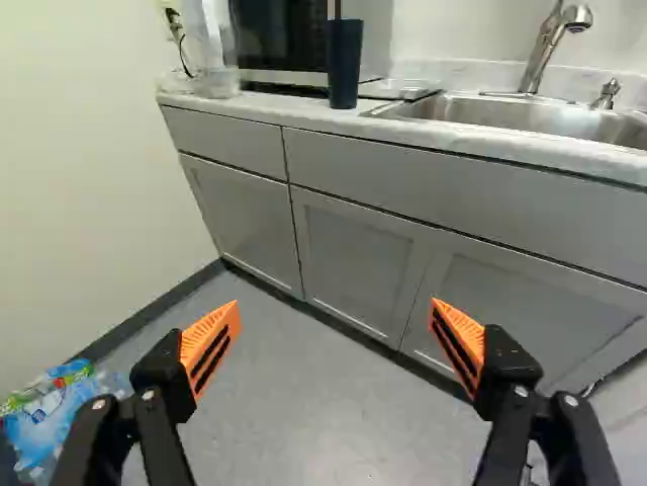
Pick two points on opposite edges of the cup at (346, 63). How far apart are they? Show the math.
Actual size ≈ 7.7 cm
Edges: (326, 62), (359, 64)
Size in the image = √((359 - 326)² + (64 - 62)²) = 33 px
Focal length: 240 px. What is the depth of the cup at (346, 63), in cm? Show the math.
Depth = focal length · actual size / size in the image = 240 · 7.7 / 33 = 56.0 cm
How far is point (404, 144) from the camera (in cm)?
49.8
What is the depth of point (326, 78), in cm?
69.9
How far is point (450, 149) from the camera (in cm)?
45.3
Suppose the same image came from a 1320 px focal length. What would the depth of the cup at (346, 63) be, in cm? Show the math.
Depth = focal length · actual size / size in the image = 1320 · 7.7 / 33 = 308.0 cm
